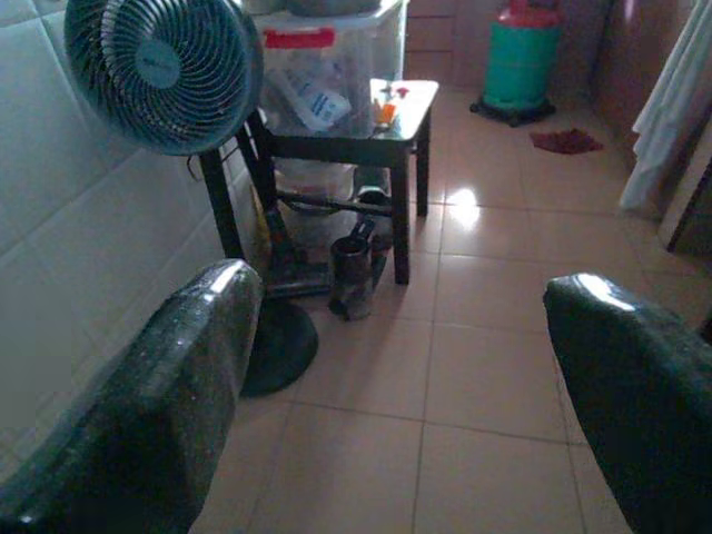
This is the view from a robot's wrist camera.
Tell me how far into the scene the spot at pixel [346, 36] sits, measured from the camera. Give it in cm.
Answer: Around 82.5 centimetres.
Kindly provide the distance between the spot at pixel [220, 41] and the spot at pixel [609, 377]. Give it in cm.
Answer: Around 62.0 centimetres.
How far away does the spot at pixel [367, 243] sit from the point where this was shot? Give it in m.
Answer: Around 1.031 metres.
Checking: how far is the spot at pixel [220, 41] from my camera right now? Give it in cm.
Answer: Around 57.4 centimetres.
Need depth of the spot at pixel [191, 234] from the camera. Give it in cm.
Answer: Around 97.8 centimetres.
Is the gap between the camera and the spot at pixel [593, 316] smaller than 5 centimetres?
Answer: Nope.
